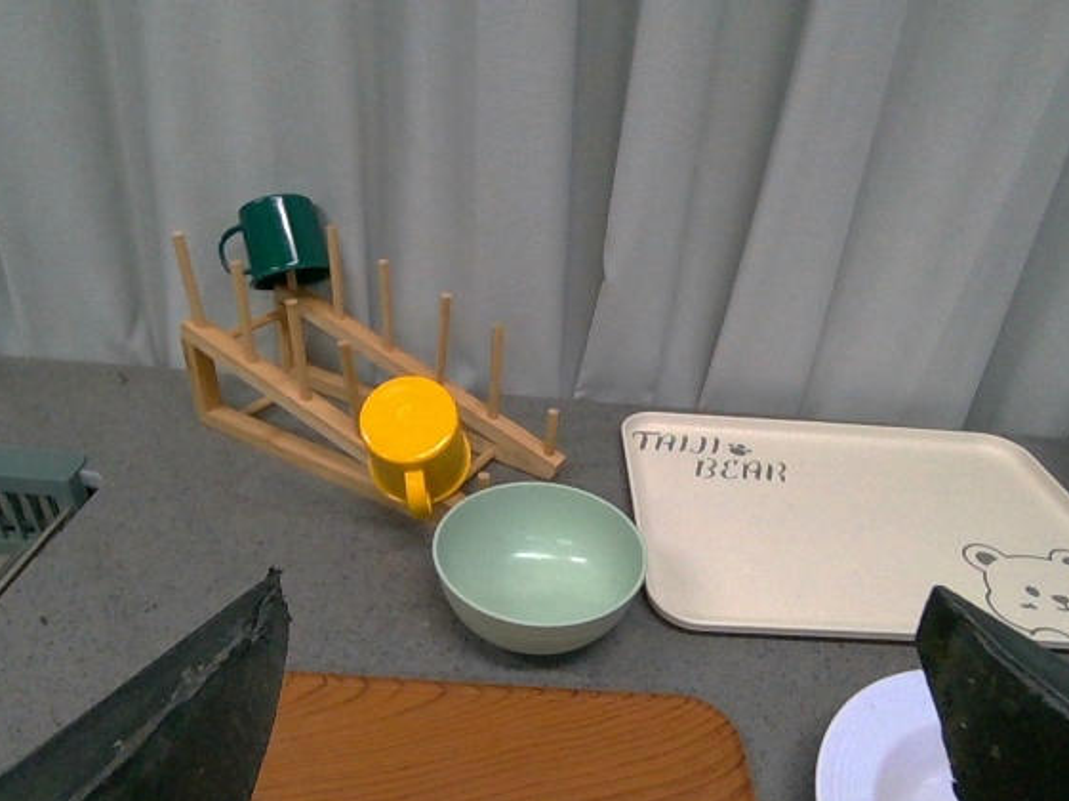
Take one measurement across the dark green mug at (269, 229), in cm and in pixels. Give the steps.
Physical size ≈ 7.8 cm
Edges: (266, 197), (277, 286)
Size in the image = √((277 − 266)² + (286 − 197)²) = 90 px
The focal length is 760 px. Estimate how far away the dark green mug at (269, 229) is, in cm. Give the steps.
Depth = focal length × physical size / size in the image = 760 × 7.8 / 90 = 65.9 cm
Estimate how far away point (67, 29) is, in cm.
61.3
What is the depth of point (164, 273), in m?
0.721
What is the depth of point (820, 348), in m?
0.722
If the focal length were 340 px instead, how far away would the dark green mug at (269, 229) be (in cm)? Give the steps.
Depth = focal length × physical size / size in the image = 340 × 7.8 / 90 = 29.5 cm
